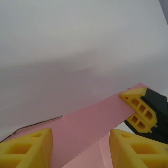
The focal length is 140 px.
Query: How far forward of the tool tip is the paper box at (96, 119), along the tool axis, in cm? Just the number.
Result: 5.6
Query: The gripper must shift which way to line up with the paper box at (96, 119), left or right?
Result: right
